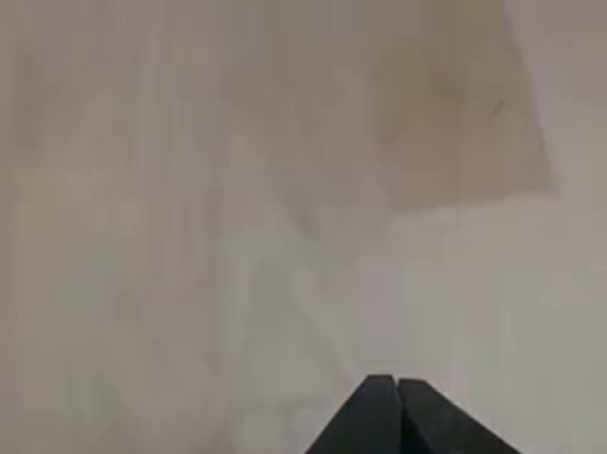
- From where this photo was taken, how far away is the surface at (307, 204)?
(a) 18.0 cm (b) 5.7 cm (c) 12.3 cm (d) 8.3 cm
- (a)
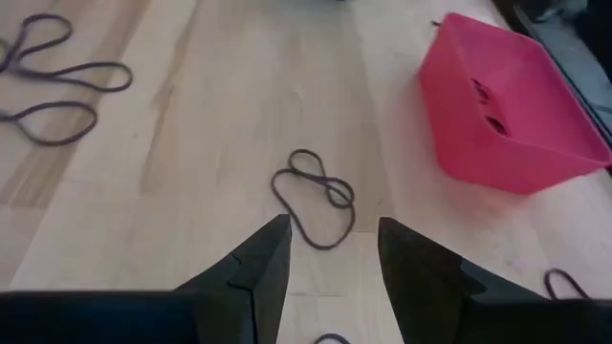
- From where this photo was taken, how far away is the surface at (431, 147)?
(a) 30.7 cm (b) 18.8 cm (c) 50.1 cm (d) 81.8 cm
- (a)
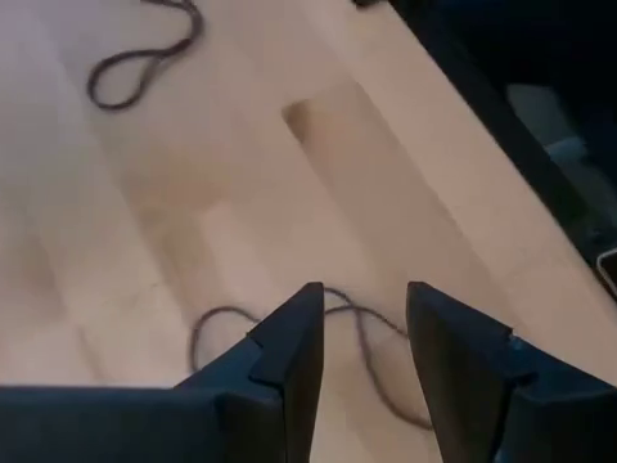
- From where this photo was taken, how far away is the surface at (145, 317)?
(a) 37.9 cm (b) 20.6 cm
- (b)
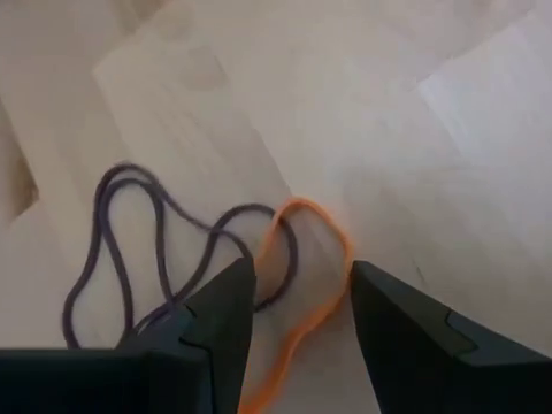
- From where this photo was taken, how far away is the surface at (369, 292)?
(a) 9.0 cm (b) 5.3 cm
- (a)
